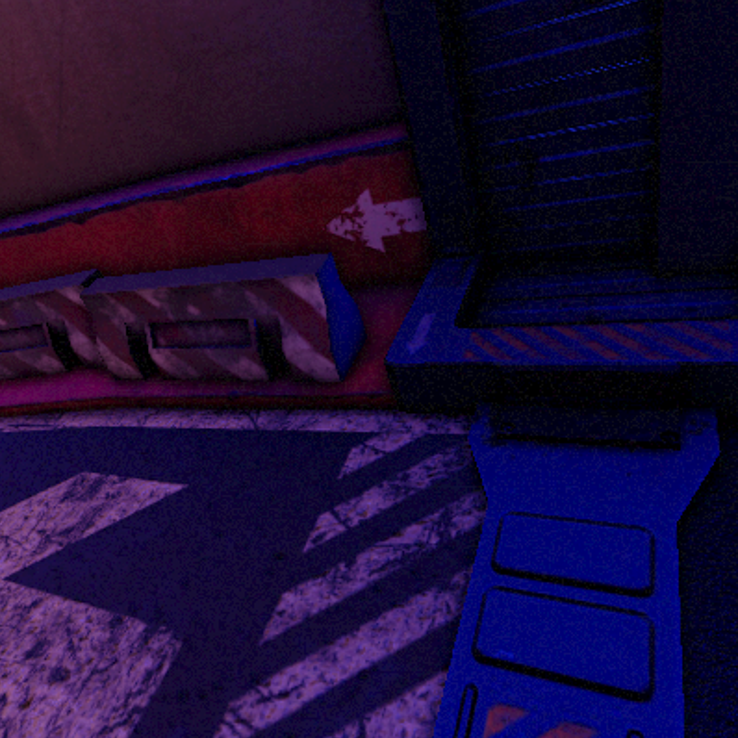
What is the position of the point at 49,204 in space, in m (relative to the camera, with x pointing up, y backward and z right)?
(1.97, -6.73, -3.85)

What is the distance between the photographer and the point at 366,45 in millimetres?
4991

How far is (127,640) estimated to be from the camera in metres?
3.28

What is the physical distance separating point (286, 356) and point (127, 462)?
1589mm

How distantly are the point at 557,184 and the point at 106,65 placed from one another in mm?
4417

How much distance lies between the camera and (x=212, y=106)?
5643mm

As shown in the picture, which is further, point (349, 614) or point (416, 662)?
point (349, 614)

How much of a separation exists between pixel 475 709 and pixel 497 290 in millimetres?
3228

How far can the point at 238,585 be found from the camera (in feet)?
11.3

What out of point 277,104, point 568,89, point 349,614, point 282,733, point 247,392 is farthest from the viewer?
point 277,104

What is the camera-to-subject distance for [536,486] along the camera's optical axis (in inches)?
134

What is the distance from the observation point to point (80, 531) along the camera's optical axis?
13.5 feet

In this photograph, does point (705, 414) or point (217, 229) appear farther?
point (217, 229)

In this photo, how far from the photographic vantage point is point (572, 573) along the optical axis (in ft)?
9.72

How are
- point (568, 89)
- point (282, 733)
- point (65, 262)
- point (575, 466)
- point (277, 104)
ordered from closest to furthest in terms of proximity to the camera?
1. point (282, 733)
2. point (575, 466)
3. point (568, 89)
4. point (277, 104)
5. point (65, 262)

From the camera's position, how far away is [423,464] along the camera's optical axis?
388 cm

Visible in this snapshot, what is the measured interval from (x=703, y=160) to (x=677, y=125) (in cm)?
29

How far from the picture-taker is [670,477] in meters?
3.25

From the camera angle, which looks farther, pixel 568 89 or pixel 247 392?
pixel 247 392

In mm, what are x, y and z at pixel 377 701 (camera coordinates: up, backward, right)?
(-1532, -2734, 24)

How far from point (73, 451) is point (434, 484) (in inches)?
129

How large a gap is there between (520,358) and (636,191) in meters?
1.76

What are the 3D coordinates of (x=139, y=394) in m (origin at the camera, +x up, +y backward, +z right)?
(-0.23, -5.20, -2.11)
